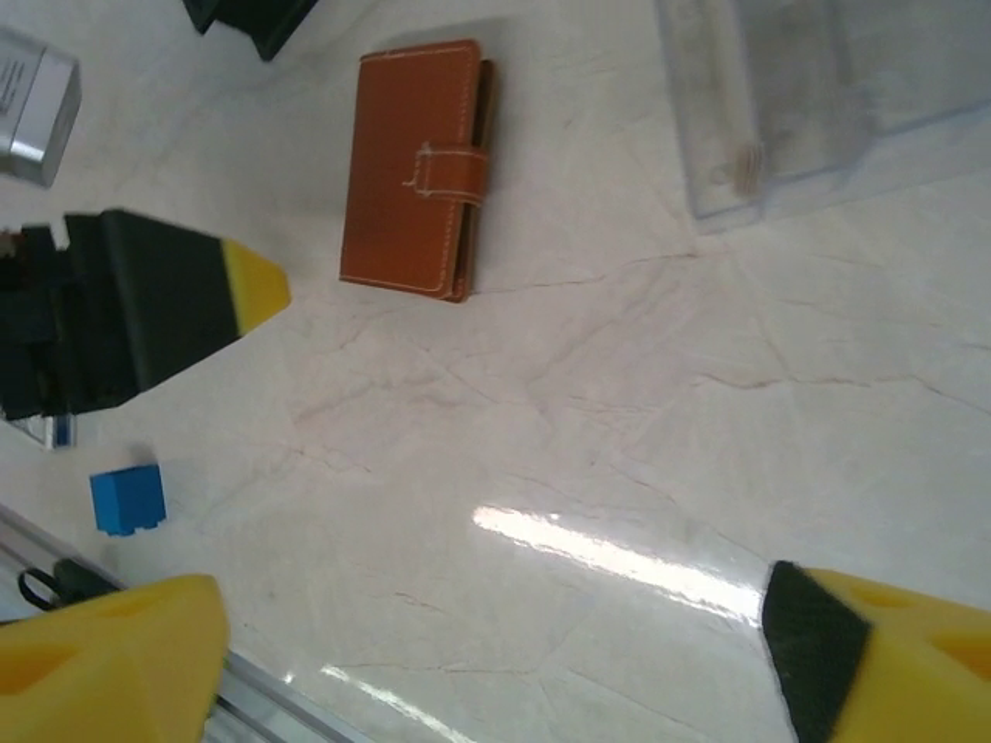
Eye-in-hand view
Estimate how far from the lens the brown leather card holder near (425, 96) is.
255 millimetres
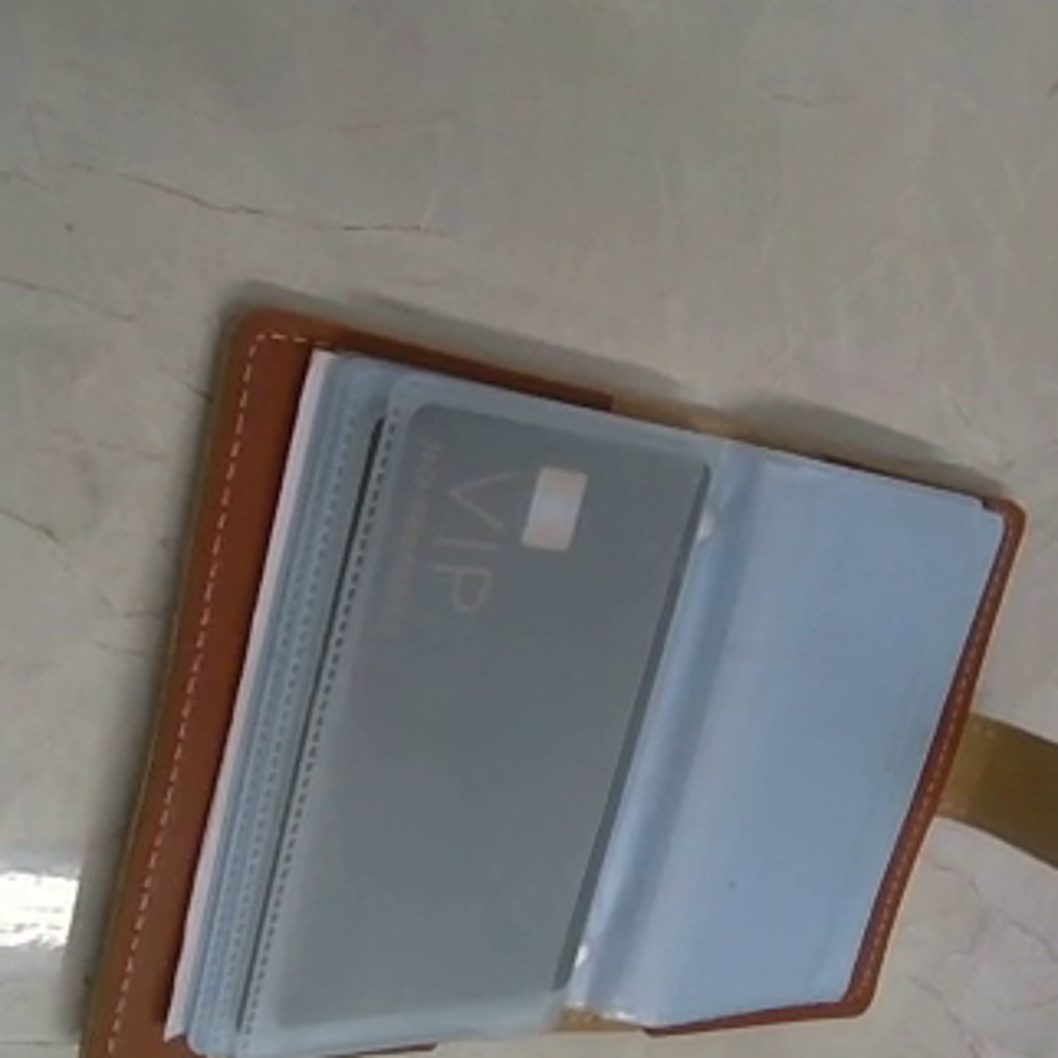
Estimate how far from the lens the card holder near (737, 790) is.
211 millimetres
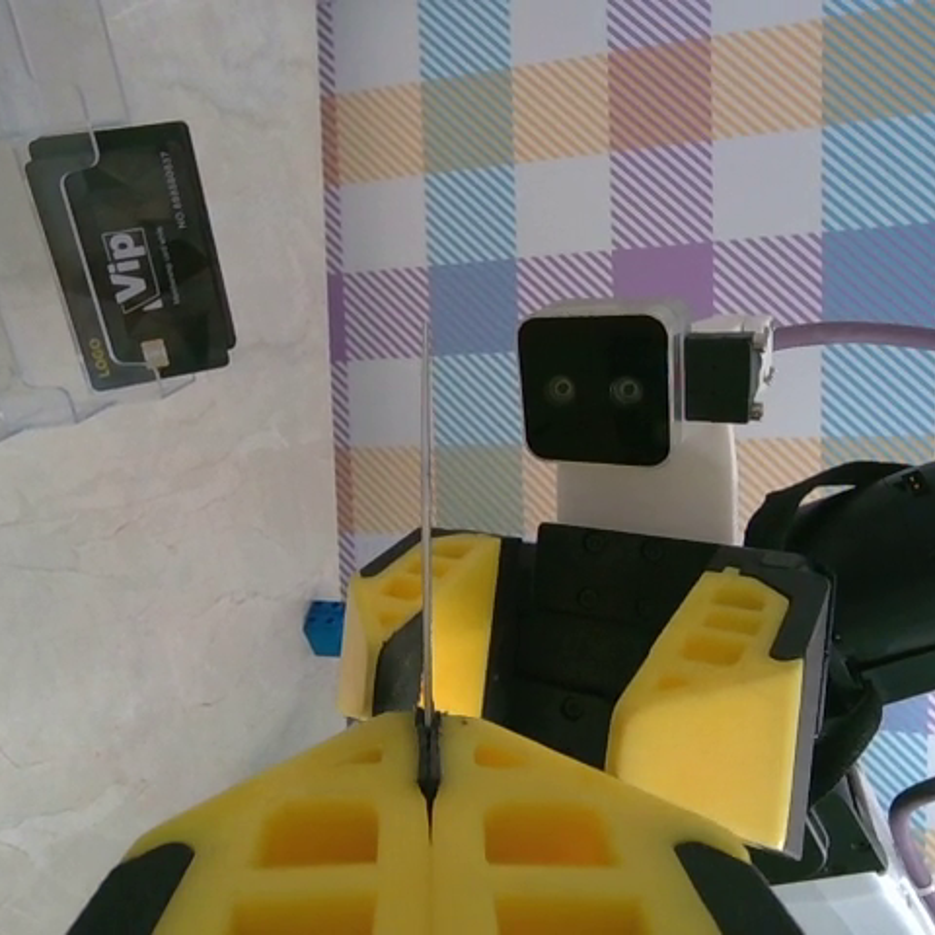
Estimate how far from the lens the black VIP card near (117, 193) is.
277 millimetres
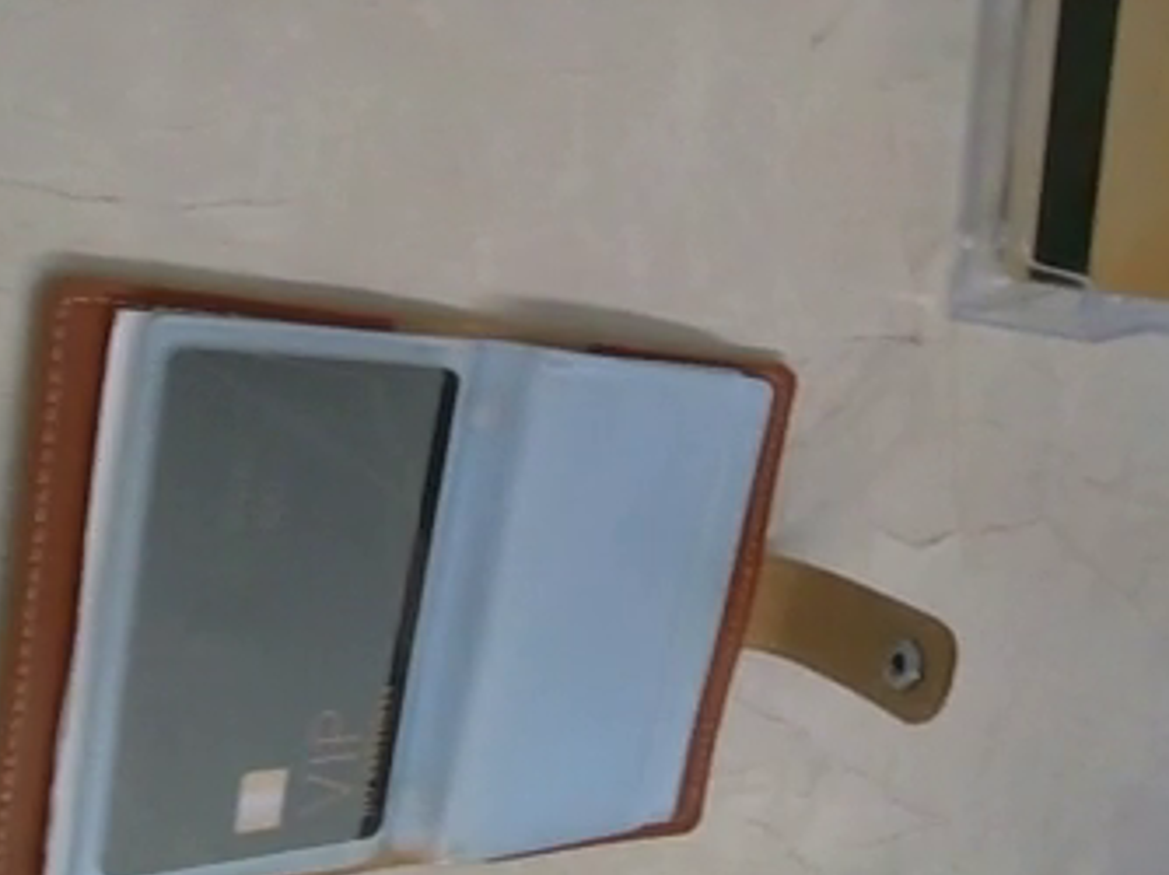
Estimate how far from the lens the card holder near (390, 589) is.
233 millimetres
